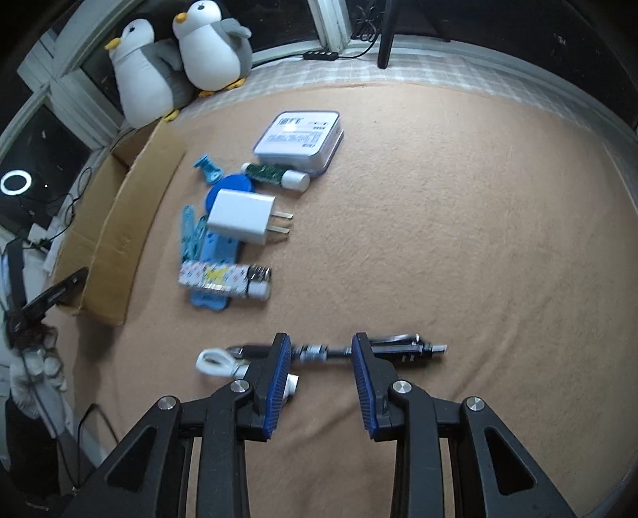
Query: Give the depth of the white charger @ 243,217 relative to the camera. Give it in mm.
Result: 171 mm.
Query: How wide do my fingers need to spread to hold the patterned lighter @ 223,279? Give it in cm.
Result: 2.4 cm.
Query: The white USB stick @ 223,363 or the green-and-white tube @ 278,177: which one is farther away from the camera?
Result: The green-and-white tube.
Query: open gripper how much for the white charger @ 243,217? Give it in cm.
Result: 3.9 cm.
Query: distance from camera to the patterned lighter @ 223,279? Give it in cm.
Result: 17.1 cm.
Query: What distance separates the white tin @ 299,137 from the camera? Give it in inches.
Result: 7.6 in.
